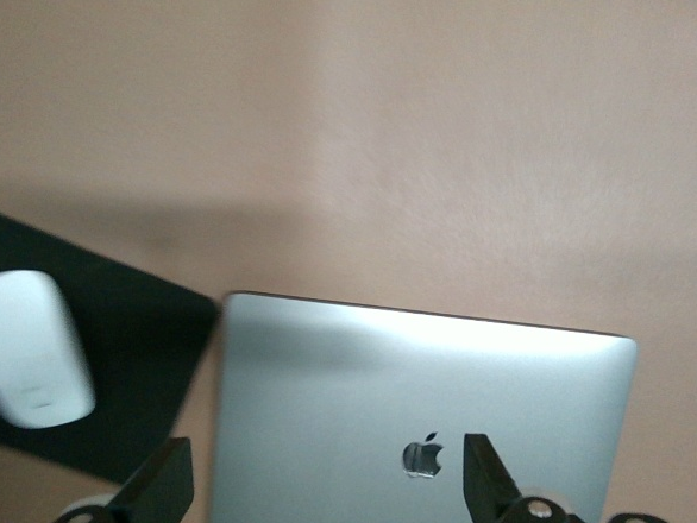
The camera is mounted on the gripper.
In this image, the depth of the spot at pixel (446, 443) is roughly thirty-four centimetres.
From where the picture was taken, the white mouse at (33, 365) is about thirty-one centimetres away.
The spot at pixel (358, 54) sits thirty-one centimetres from the camera.
